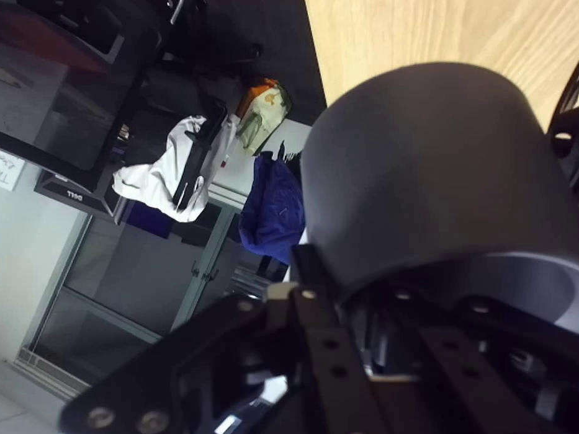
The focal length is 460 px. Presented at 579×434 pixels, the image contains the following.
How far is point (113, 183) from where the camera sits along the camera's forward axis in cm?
286.5

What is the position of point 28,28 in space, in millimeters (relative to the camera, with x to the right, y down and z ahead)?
(-698, -506, 1169)

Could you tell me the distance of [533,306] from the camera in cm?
17.5

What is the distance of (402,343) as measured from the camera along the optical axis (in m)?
0.11

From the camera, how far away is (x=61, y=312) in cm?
348.7

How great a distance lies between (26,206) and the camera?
2896 millimetres

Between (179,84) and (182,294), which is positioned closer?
(179,84)

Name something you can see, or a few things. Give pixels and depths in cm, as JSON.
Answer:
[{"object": "vessel", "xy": [436, 162], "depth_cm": 14.2}]

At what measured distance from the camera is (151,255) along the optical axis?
3.47 meters

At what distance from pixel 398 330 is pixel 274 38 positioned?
232.4cm

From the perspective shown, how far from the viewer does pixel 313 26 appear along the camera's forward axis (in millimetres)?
525

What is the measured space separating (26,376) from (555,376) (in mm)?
3766

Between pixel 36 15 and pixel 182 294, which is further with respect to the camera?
pixel 182 294

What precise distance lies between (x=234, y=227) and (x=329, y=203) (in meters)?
3.11

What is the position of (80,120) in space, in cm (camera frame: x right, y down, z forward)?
(-59.8, -27.7, 125.9)

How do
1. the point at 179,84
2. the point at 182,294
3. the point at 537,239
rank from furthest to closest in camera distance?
the point at 182,294, the point at 179,84, the point at 537,239

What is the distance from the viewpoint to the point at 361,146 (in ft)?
0.52

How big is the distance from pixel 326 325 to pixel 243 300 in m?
0.02
